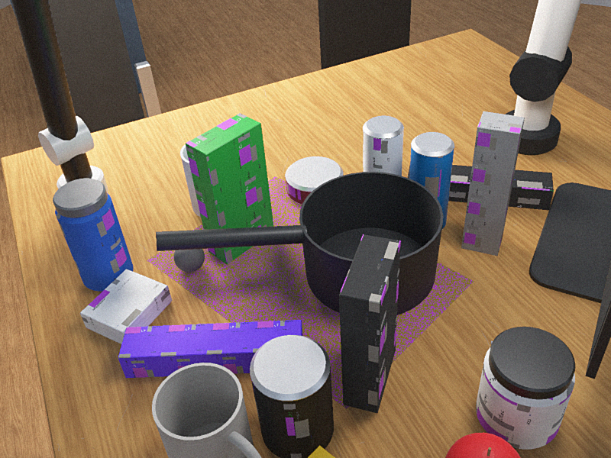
Out of the jar near (525, 386) and the can near (309, 176), the one further from the camera is the can.
The spot at pixel (368, 304) has a depth from the camera of 0.566 m.
Depth comparison of the spot at pixel (239, 241) and the spot at pixel (341, 217): the farther is the spot at pixel (341, 217).
The jar near (525, 386) and the spot at pixel (579, 288) are 0.249 m apart.
The spot at pixel (605, 237) lies at roughly 0.837 m from the camera.
Comparing the spot at pixel (579, 288) with the spot at pixel (54, 234), the nearer to the camera is the spot at pixel (579, 288).
The 3D distance between the box near (491, 181) and the can near (309, 176) comes to 0.272 m.
